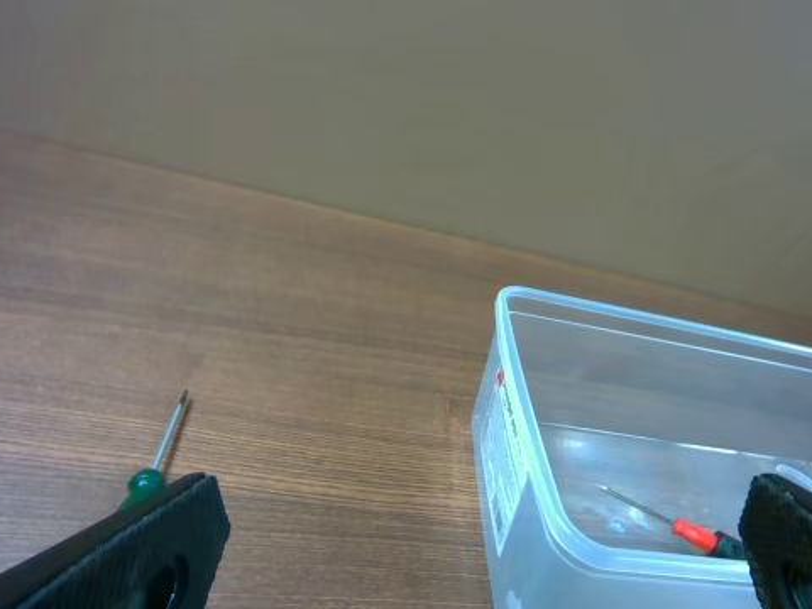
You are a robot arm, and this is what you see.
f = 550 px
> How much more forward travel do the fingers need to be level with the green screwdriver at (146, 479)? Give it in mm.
Approx. 122 mm.
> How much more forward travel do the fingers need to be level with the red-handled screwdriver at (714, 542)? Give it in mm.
Approx. 163 mm.
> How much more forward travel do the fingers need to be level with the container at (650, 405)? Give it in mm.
Approx. 250 mm.
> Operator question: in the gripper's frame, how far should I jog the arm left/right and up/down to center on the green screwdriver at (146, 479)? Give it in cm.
The sideways and vertical offset from the gripper's axis to the green screwdriver at (146, 479) is 16.0 cm to the left and 11.3 cm down.
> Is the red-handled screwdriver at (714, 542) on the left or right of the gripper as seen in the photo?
From what I can see, right.
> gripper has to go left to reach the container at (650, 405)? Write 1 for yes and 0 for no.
0
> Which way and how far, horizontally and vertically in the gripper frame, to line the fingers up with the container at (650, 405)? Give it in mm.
Aligning the claw with the container at (650, 405) in the gripper frame takes 115 mm to the right and 163 mm down.
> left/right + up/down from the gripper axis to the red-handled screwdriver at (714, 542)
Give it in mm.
It's 137 mm to the right and 201 mm down.
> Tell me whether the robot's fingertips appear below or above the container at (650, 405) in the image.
In the image, the robot's fingertips are below the container at (650, 405).
